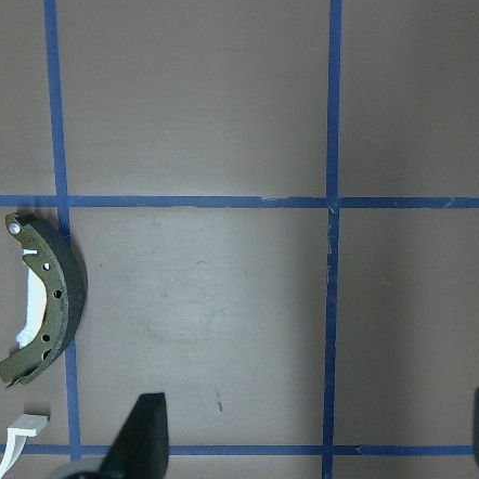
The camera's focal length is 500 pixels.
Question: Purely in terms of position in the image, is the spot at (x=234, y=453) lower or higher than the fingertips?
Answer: The spot at (x=234, y=453) is lower in the image.

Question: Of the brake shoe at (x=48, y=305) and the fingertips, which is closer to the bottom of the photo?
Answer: The fingertips are nearer the bottom of the photo than the brake shoe at (x=48, y=305).

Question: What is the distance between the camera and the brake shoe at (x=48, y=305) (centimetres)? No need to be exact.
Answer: Roughly 44 cm from the viewpoint.

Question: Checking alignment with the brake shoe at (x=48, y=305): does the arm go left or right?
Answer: Should be left.

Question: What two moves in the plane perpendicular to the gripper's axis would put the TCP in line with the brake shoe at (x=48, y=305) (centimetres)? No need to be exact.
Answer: It's 22 cm left and 5 cm down in the gripper's frame.

